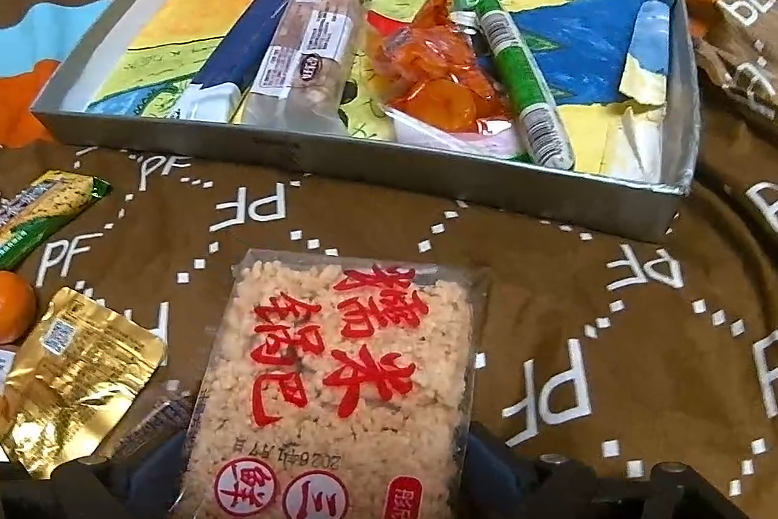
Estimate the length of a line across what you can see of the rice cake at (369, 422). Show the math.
Physical size ~ 6.6 cm
Endpoints: (198, 395), (464, 438)
Size in pixels = sqrt((464 - 198)**2 + (438 - 395)**2) = 269 px
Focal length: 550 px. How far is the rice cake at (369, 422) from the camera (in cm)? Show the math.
Depth = focal length * physical size / size in pixels = 550 * 6.6 / 269 = 13.5 cm
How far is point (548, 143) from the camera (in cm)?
18.7
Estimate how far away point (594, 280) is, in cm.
16.9
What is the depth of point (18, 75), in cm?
33.0
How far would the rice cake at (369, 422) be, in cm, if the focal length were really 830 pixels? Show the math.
Depth = focal length * physical size / size in pixels = 830 * 6.6 / 269 = 20.4 cm
